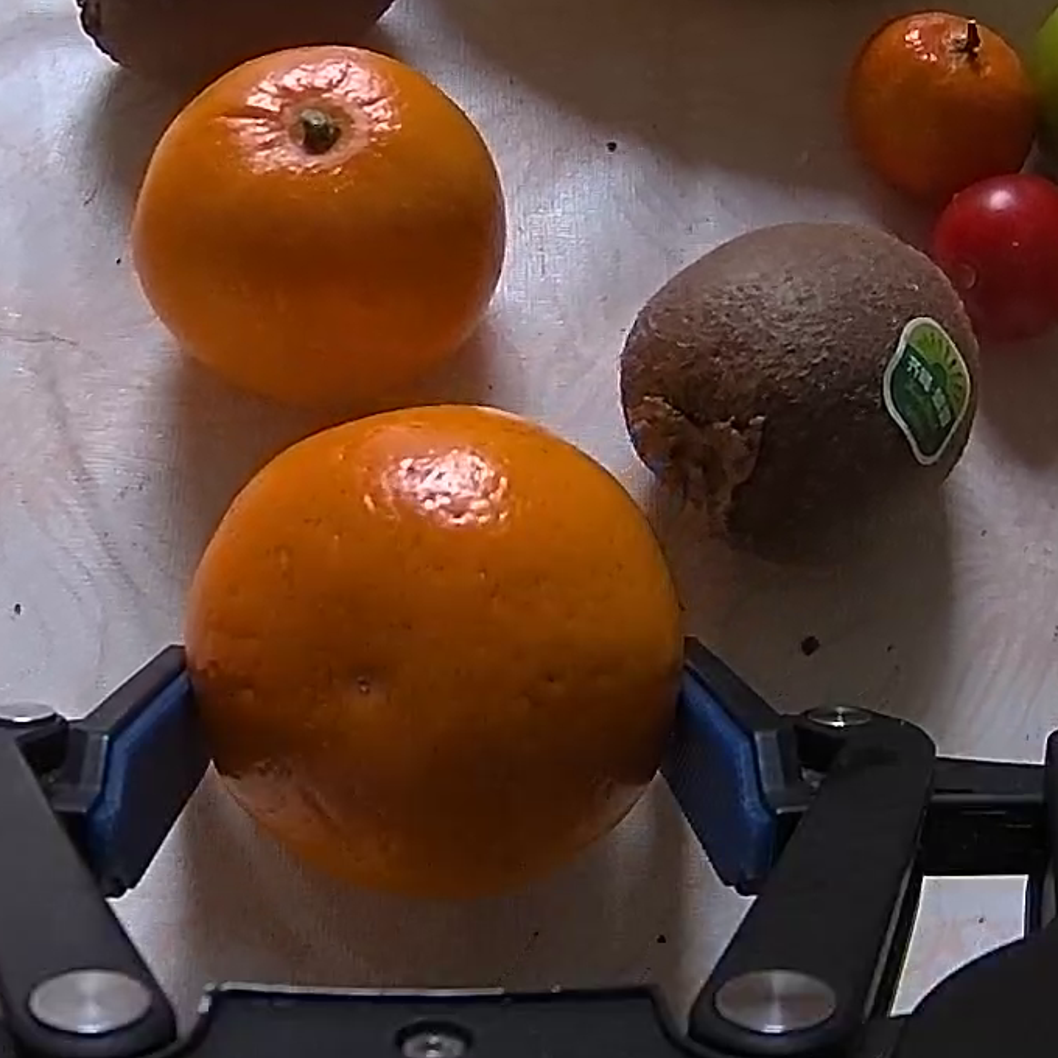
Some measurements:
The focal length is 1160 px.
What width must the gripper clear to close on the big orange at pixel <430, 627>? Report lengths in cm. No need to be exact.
5
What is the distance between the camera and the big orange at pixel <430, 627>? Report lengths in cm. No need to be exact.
12
